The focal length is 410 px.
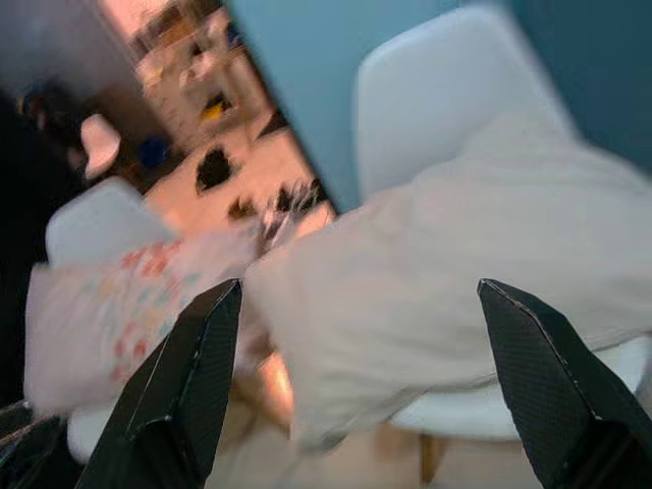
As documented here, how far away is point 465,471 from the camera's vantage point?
0.821 meters

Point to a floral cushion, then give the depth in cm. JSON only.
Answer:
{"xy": [122, 306], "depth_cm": 81.7}

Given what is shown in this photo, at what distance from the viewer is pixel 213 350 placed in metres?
0.088

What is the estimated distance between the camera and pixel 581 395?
0.233ft

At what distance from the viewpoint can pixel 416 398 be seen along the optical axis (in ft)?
1.718

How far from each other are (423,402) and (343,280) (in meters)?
0.190

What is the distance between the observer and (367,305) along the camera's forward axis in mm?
548

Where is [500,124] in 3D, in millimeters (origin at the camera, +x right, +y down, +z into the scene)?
(249, -163, 592)

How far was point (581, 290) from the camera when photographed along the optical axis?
440 mm

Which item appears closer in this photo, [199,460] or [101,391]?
[199,460]

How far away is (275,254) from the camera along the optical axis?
717mm

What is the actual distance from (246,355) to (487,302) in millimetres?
716

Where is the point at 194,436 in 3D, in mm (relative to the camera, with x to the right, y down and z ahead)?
(-24, 36, 76)

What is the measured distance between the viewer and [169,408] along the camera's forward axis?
0.228 ft

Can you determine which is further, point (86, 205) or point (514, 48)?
point (86, 205)

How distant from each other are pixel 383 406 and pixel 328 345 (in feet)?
0.339

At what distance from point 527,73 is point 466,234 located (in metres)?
0.258

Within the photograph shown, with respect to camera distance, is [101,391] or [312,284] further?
[101,391]
